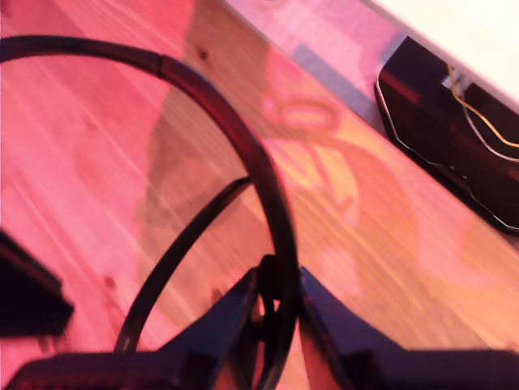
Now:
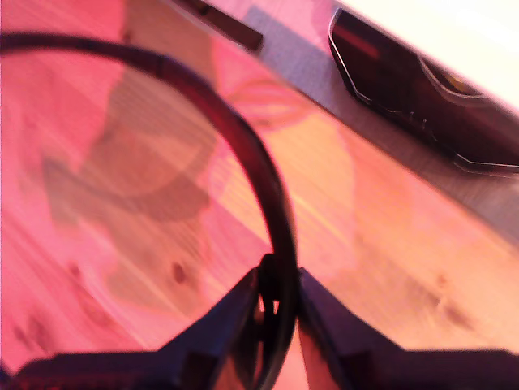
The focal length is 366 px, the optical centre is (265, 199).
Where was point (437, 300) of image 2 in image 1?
out of view
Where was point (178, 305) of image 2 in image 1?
hidden
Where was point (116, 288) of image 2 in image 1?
hidden
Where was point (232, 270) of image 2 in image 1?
hidden
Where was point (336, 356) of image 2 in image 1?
on the gripper
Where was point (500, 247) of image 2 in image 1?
out of view
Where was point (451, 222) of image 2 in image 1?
out of view
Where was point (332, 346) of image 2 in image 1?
on the gripper
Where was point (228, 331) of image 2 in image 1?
on the gripper
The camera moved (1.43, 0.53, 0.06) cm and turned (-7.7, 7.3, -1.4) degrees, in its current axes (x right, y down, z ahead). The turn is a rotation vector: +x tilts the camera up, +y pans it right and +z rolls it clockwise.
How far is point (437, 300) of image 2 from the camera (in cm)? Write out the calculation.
Same point in image 1: out of view, so can't triangulate
Estimated depth ≈ 20.1 cm
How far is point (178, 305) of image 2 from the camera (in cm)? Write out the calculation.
Same point in image 1: hidden, so can't triangulate
Estimated depth ≈ 26.3 cm
